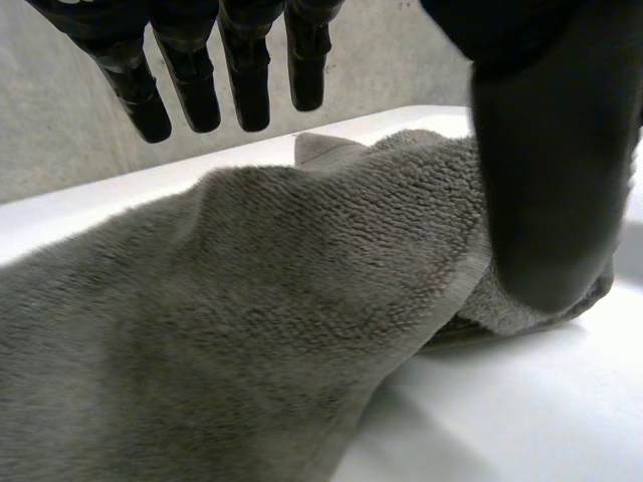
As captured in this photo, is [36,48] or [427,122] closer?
[36,48]

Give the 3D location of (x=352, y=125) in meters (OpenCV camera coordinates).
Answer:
(0.061, -0.245, 0.807)

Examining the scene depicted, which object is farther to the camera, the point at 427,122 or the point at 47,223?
the point at 427,122

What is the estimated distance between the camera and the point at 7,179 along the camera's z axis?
54.3 centimetres

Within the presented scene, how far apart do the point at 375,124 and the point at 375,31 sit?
206 millimetres

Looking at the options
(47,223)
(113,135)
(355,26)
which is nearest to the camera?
(47,223)

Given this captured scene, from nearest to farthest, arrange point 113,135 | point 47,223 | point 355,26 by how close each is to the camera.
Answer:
1. point 47,223
2. point 113,135
3. point 355,26

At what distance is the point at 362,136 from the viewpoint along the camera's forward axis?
71.8cm

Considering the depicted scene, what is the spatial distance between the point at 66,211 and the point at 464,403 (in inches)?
19.92

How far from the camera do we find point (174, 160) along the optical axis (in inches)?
26.12

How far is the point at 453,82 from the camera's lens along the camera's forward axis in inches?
39.52

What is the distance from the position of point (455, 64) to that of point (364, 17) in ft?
1.040

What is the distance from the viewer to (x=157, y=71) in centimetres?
60.9

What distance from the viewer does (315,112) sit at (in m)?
0.796

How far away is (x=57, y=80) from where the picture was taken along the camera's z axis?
21.34 inches

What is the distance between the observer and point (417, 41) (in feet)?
2.934

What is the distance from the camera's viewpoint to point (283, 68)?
728 mm

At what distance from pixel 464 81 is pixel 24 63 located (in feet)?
3.084

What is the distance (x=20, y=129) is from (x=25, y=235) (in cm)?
19.6

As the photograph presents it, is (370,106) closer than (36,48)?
No

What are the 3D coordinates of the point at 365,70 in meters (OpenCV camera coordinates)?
(0.091, -0.369, 0.835)

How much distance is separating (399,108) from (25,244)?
0.771 m

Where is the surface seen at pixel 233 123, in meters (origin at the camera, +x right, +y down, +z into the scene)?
(-0.159, -0.218, 0.705)
